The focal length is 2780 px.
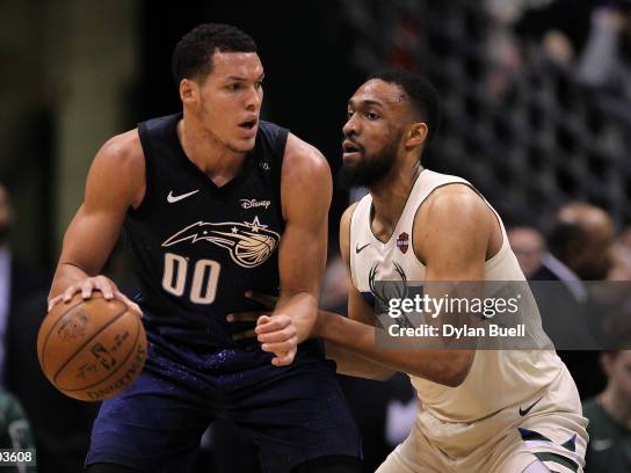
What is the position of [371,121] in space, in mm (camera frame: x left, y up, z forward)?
(-233, 479, 11547)

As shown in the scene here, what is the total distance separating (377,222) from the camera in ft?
38.3

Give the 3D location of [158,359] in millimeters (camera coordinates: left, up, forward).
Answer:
(645, -507, 11429)

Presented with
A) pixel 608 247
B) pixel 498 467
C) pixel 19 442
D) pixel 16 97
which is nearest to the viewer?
pixel 498 467

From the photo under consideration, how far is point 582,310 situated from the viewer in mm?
15088

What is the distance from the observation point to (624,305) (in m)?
15.1

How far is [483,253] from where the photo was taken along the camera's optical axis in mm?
10860

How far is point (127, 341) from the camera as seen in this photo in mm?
10382

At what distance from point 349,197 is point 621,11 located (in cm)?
291

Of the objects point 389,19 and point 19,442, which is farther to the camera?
point 389,19

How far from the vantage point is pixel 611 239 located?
17.0 metres

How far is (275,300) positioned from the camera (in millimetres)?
11500

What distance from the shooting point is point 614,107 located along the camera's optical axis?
22989mm

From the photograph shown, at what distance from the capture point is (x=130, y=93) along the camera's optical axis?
89.8ft

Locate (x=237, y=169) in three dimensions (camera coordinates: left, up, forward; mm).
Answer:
(321, 274, 11429)

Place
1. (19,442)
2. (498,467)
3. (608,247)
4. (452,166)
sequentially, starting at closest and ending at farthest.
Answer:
(498,467)
(19,442)
(608,247)
(452,166)

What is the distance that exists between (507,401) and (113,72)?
16.7 metres

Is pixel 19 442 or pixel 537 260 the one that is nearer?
pixel 19 442

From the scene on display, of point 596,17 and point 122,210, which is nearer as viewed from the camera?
point 122,210

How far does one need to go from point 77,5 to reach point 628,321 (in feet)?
45.2

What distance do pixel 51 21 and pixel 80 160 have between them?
1655 mm

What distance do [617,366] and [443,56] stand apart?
10382 mm

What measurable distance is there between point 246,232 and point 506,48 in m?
13.0
